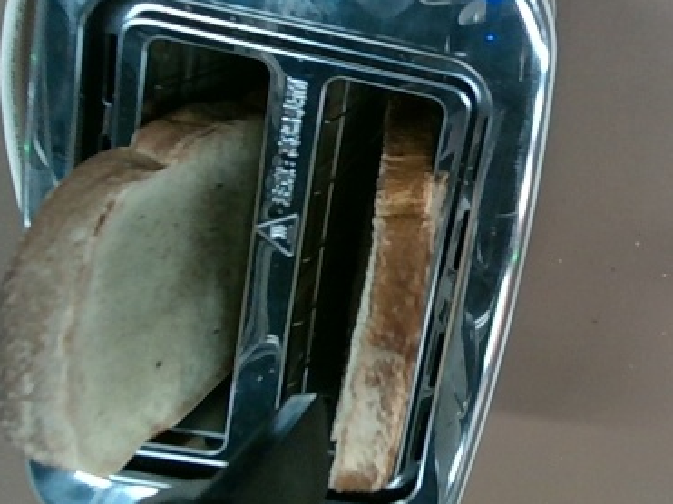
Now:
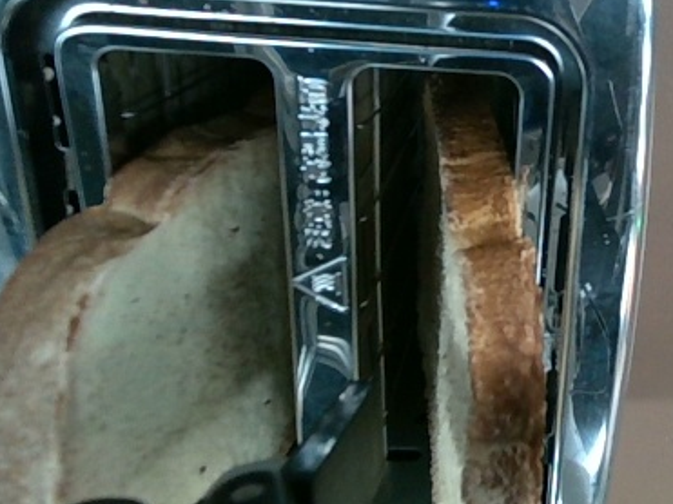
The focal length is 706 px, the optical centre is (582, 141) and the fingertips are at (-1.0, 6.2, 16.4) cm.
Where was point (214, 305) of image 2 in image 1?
[193, 238]
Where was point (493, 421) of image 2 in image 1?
[381, 335]
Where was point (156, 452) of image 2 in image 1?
[131, 335]
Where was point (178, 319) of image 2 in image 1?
[166, 240]
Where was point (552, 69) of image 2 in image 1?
[470, 100]
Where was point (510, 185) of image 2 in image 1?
[427, 179]
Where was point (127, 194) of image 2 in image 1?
[149, 142]
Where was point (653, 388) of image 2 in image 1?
[552, 408]
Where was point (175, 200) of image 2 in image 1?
[182, 151]
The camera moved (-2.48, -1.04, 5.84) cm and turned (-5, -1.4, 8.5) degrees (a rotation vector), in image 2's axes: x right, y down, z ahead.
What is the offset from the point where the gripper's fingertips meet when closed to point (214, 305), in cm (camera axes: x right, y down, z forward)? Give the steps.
Same point in image 1: (193, 238)
Lens distortion: small
Without the rotation = (193, 238) rotated by (5, 1.4, -8.5) degrees = (233, 229)
Disparity in y = 229 - 305 = -76 px
Pixels from centre = 229 - 141 = 88 px
Depth = (focal length * move down - pixels from centre * move ahead) / disparity = (706 * (-1.04) - 88 * 5.84) / (-76) = (-734.24 - 513.92) / (-76) = -1248.16 / (-76) = 16.4 cm
Right of the camera = (x - centre x) * depth / focal length = (214 - 582) * 16.4 / 706 = -8.5 cm
Down from the camera = (y - centre y) * depth / focal length = (305 - 141) * 16.4 / 706 = 3.8 cm
Offset = (right, down, depth) - fingertips = (-8.5, 3.8, 16.4) - (-1.0, 6.2, 16.4) = (-7.5, -2.4, 0.0) cm
Would closing now pinch that exact spot? no
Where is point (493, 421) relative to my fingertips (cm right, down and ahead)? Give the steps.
Same point in image 1: (381, 335)
Lens distortion: small
Without the rotation = (381, 335) rotated by (5, 1.4, -8.5) degrees = (429, 295)
Disparity in y = 295 - 421 = -126 px
Pixels from centre = 295 - 141 = 154 px
Depth = (focal length * move down - pixels from centre * move ahead) / disparity = (706 * (-1.04) - 154 * 5.84) / (-126) = (-734.24 - 899.36) / (-126) = -1633.6 / (-126) = 13.0 cm
Right of the camera = (x - centre x) * depth / focal length = (493 - 582) * 13.0 / 706 = -1.6 cm
Down from the camera = (y - centre y) * depth / focal length = (421 - 141) * 13.0 / 706 = 5.2 cm
Offset = (right, down, depth) - fingertips = (-1.6, 5.2, 13.0) - (-1.0, 6.2, 16.4) = (-0.6, -1.0, -3.4) cm
Would closing now pinch that exact spot? maybe
